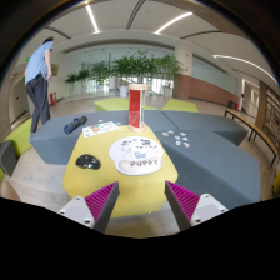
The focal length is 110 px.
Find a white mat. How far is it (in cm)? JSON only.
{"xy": [135, 154], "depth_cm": 42.2}
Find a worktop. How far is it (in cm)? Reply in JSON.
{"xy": [98, 179], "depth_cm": 31.5}
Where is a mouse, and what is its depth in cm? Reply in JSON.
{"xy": [87, 161], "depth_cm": 34.6}
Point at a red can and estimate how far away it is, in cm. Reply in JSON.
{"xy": [135, 106], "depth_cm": 53.2}
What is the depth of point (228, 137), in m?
0.855
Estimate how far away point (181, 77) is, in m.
3.836
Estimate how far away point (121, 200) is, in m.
0.366
